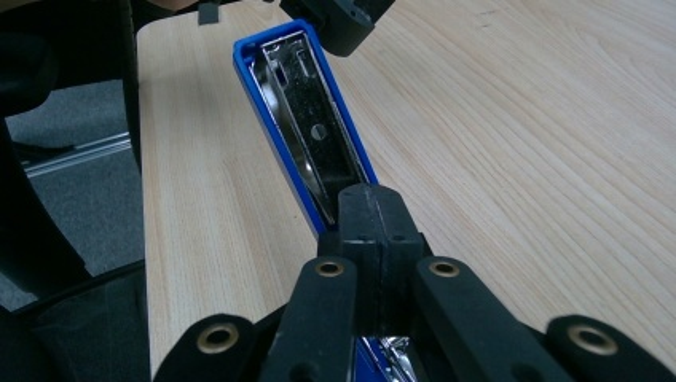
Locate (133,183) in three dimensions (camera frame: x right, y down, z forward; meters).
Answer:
(-0.632, -0.021, 1.068)

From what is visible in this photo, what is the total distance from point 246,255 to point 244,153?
75mm

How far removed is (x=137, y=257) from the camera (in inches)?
35.29

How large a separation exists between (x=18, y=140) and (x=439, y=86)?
1562mm

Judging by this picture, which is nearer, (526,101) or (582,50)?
(526,101)

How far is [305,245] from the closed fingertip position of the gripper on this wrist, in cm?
7.4

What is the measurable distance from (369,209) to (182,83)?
0.251 metres

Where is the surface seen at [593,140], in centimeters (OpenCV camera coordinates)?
(15.8, -3.1, 21.2)

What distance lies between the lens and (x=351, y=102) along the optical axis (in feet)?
0.822

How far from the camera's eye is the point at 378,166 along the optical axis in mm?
211

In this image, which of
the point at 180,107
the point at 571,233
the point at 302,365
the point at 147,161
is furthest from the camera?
the point at 180,107

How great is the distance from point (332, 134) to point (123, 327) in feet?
0.719

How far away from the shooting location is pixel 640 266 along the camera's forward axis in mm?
160

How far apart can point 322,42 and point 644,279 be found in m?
0.183

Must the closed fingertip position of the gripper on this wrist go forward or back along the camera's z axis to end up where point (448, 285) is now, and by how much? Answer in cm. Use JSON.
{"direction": "back", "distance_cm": 4.8}

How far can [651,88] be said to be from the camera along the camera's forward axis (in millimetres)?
239

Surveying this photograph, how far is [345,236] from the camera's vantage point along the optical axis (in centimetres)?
7.7

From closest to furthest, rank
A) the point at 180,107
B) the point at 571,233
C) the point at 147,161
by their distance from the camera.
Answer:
the point at 571,233, the point at 147,161, the point at 180,107

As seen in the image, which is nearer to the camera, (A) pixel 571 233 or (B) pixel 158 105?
(A) pixel 571 233

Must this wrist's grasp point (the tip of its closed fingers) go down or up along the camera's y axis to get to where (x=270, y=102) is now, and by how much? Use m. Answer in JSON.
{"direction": "up", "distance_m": 0.031}

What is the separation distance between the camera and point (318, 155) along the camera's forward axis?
4.02 inches

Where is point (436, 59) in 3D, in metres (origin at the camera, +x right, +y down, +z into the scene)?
(0.080, -0.106, 0.279)

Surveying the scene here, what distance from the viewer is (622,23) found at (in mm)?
294

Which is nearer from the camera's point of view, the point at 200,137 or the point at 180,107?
the point at 200,137

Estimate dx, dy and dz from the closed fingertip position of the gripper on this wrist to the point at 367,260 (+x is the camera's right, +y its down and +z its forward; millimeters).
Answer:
(-2, 9, -37)

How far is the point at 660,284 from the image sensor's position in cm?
15.4

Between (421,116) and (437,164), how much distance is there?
0.045m
